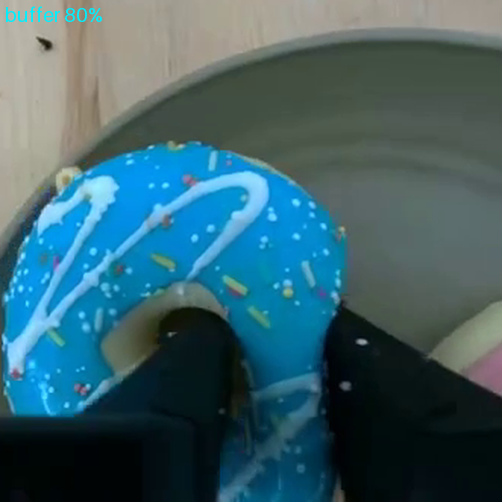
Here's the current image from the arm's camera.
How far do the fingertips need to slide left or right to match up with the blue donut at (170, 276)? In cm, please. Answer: Left by 1.9 cm
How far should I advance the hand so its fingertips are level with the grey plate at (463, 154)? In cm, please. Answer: 1.7 cm
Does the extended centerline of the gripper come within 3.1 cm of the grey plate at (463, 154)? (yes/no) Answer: No
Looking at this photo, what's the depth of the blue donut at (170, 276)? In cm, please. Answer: 8.6 cm
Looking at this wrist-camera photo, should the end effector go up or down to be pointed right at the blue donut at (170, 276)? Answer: Up
